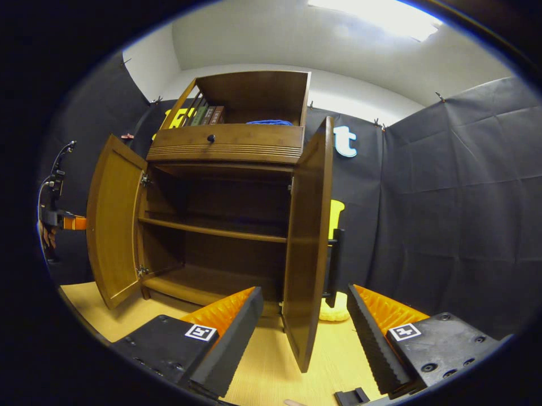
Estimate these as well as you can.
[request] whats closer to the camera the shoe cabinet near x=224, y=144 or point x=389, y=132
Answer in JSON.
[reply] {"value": "shoe cabinet near x=224, y=144"}
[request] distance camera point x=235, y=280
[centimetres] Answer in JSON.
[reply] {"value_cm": 77.8}
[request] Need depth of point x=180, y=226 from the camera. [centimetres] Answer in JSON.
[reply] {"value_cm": 50.6}
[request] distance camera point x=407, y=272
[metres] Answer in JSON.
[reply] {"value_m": 0.722}
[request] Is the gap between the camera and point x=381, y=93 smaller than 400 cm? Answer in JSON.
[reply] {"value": true}
